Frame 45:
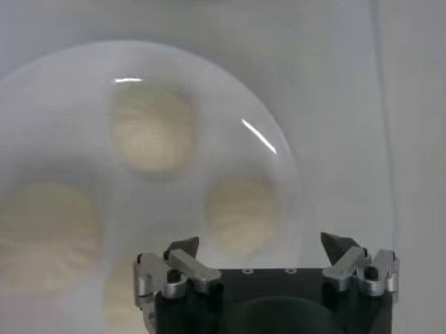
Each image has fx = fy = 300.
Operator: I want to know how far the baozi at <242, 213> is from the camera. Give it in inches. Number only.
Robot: 12.6
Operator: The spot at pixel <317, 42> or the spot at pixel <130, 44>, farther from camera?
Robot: spot at pixel <317, 42>
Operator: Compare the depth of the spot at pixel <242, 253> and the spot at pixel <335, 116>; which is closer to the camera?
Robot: spot at pixel <242, 253>
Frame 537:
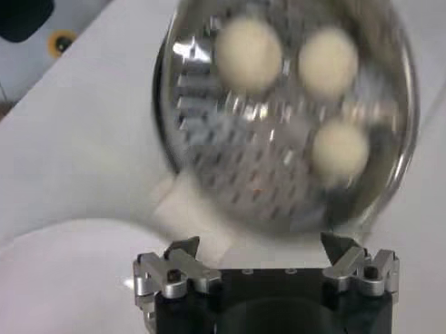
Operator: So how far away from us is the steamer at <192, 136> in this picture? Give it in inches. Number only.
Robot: 12.8
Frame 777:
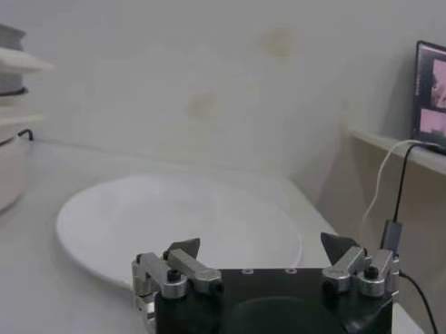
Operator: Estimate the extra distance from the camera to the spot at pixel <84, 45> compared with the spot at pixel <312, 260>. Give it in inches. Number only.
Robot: 11.4
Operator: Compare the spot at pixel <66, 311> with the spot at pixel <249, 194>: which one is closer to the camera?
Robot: spot at pixel <66, 311>
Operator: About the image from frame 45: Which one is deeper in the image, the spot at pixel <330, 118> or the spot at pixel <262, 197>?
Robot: spot at pixel <330, 118>
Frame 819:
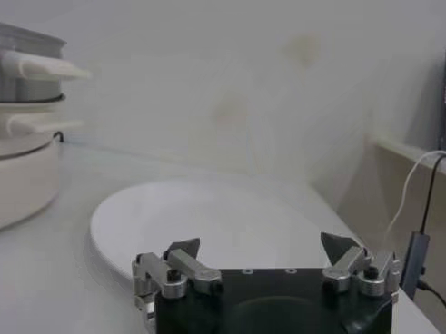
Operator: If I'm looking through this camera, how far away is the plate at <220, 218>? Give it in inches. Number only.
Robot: 18.8
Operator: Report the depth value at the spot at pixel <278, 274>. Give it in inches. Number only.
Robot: 6.2
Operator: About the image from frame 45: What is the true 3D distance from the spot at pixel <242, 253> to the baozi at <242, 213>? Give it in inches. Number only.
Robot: 1.6
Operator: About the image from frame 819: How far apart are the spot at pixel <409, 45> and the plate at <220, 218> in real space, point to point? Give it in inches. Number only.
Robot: 25.2
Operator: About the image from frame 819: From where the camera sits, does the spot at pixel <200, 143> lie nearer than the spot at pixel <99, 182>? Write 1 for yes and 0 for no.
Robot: 0
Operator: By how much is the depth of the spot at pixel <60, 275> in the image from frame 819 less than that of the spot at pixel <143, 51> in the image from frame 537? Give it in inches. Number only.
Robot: 5.8
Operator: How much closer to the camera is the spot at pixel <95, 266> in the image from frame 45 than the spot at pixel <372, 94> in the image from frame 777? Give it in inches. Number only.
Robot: 19.3
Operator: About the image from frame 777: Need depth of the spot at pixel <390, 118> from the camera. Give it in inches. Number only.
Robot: 30.6
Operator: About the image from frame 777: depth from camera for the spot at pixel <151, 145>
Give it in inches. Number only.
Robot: 29.1
